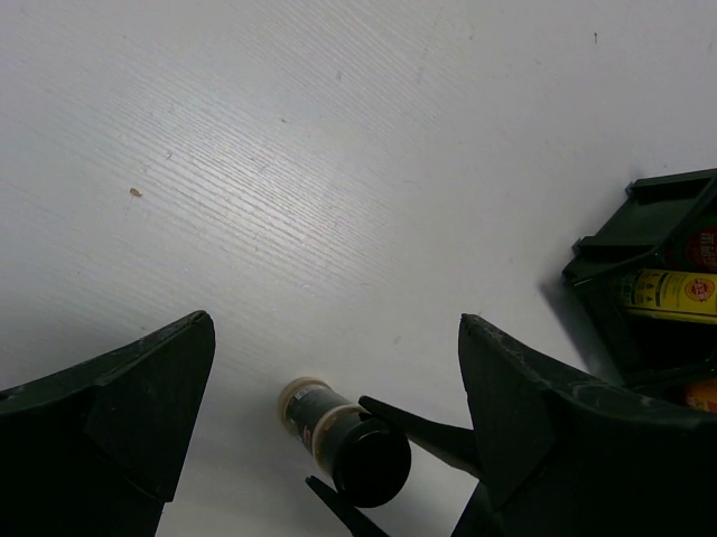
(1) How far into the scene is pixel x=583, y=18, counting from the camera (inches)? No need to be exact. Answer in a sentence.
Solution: Its depth is about 15in.
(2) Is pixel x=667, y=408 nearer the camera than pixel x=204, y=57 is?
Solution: yes
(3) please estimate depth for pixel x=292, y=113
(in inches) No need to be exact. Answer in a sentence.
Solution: Its depth is about 11in.
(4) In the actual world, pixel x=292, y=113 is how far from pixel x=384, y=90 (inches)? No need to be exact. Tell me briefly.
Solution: About 3in, straight-line.
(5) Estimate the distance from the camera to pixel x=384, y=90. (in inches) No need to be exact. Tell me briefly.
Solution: Depth: 12in.
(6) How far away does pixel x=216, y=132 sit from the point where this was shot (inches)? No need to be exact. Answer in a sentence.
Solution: It's about 11in away.
